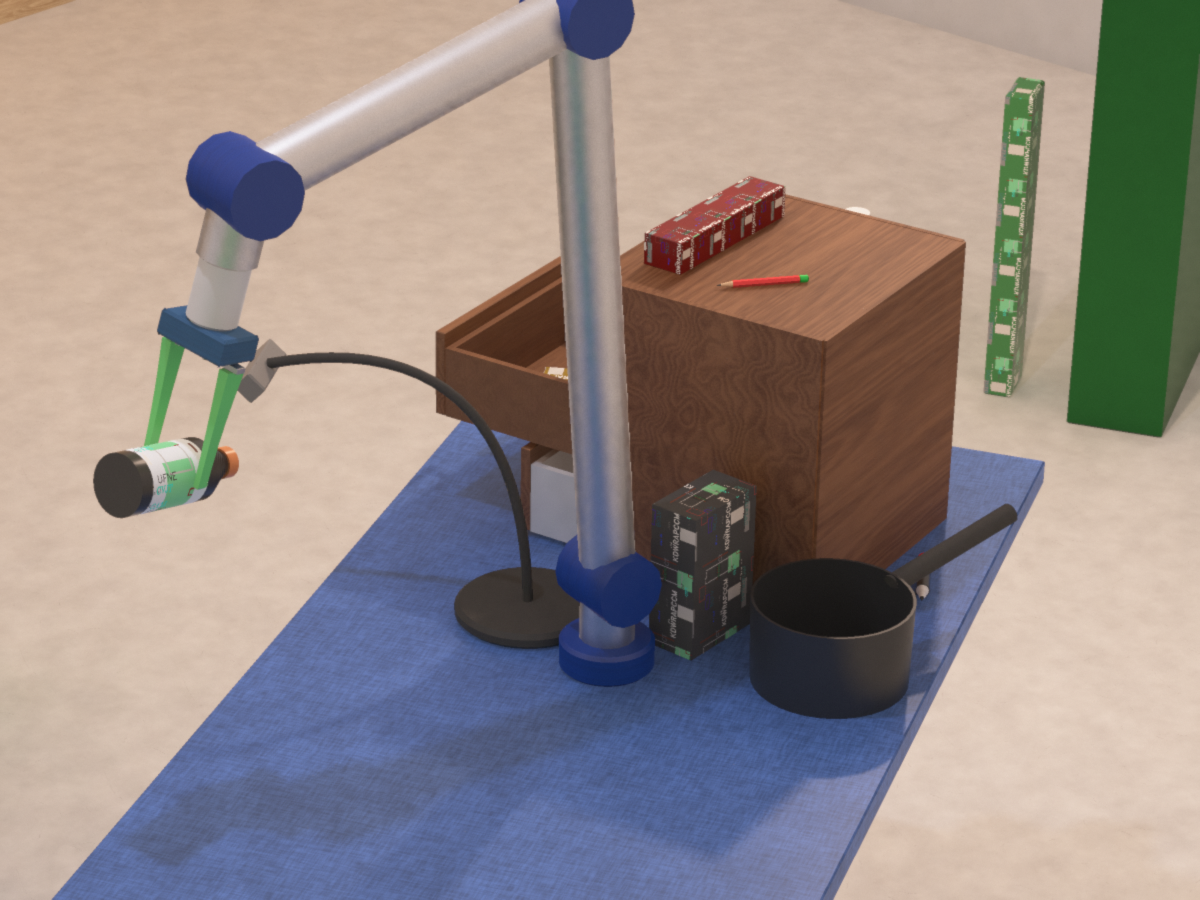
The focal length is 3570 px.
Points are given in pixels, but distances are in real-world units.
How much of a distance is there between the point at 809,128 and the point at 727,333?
347.5 cm

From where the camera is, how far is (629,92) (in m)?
7.273

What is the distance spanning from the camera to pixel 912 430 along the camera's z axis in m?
3.870

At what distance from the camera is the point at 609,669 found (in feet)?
11.990

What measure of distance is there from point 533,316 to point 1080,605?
160.3 cm

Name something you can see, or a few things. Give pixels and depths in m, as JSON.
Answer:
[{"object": "box", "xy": [714, 225], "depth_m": 3.798}, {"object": "pencil", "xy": [766, 281], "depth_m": 3.745}]

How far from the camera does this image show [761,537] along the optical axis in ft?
12.354

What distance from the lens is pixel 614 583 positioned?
361.4 cm

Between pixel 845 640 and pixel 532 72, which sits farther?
pixel 532 72

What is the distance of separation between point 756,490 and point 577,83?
1.890 ft

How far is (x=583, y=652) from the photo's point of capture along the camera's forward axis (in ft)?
12.010

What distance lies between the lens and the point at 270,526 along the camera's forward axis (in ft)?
18.260

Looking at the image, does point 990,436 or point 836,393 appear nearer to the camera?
point 836,393

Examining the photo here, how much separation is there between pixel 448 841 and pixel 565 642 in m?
0.343

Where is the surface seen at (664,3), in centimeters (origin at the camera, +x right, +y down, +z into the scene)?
(14.0, -97.0, 775.7)

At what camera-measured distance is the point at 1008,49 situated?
7.532 metres

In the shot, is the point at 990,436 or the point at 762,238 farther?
the point at 990,436

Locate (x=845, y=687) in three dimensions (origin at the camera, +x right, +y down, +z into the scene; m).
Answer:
(0.248, 0.240, 3.602)
